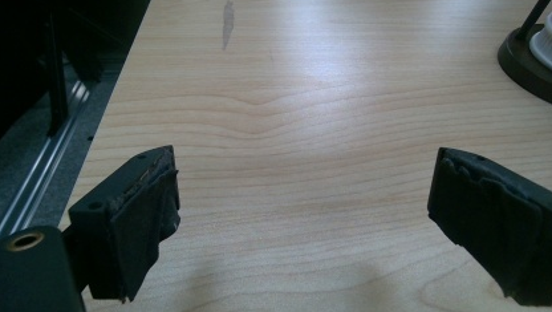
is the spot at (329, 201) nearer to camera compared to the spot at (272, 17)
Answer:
Yep.
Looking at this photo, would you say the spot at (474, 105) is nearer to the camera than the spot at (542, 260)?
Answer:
Nope.
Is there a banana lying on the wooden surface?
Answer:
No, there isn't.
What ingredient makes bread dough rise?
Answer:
Yeast
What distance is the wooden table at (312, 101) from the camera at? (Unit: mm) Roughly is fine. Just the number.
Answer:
180
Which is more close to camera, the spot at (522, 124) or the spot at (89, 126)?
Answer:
spot at (522, 124)
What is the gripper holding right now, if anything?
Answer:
The gripper isn't holding anything.
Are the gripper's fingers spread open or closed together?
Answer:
Spread open
